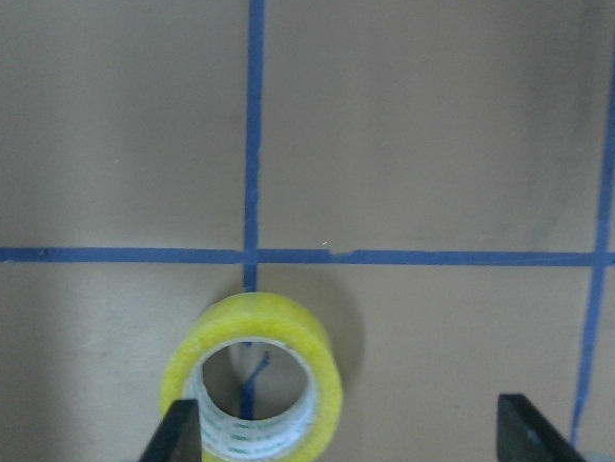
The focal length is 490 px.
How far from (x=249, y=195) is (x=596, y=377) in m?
0.282

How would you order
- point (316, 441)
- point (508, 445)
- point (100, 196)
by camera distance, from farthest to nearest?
1. point (100, 196)
2. point (316, 441)
3. point (508, 445)

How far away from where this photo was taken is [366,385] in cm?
34.8

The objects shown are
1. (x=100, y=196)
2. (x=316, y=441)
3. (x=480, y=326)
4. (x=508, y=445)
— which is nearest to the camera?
(x=508, y=445)

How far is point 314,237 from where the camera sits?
33.2 centimetres

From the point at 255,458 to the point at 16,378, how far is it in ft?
0.580

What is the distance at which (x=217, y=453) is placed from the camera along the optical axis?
30.2 centimetres

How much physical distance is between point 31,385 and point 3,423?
0.115ft

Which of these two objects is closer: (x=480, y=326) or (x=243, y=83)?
(x=243, y=83)

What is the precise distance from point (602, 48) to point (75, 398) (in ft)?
1.412

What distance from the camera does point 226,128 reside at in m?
0.320

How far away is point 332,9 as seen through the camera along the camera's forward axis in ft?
1.026

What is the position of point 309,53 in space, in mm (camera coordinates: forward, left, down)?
(316, -1, -115)

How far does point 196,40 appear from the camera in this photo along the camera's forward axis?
31.2cm

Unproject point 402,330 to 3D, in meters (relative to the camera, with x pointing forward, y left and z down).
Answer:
(0.343, -0.067, 0.070)

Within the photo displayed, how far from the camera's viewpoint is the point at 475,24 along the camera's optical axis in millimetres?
317

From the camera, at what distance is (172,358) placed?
0.949 ft

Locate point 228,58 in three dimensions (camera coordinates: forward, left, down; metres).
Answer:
(0.314, 0.051, -0.111)

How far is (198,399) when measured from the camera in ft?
1.053

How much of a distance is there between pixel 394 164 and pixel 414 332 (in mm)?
118

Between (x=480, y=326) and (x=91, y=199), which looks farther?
(x=480, y=326)

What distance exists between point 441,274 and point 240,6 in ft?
0.725
